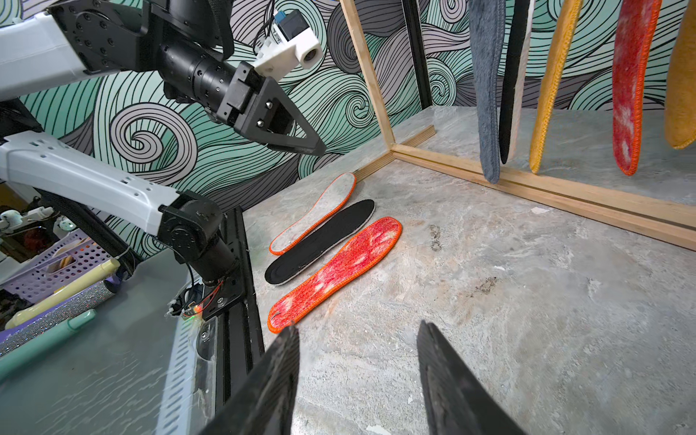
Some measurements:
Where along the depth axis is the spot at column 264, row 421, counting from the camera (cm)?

7.0 centimetres

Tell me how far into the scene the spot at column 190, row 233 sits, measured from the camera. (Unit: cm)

38.3 centimetres

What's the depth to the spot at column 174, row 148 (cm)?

64.5 centimetres

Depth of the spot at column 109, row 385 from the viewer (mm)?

364 millimetres

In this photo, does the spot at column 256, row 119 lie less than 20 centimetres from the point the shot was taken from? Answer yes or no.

No

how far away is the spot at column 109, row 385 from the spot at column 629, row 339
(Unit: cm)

63.0 centimetres

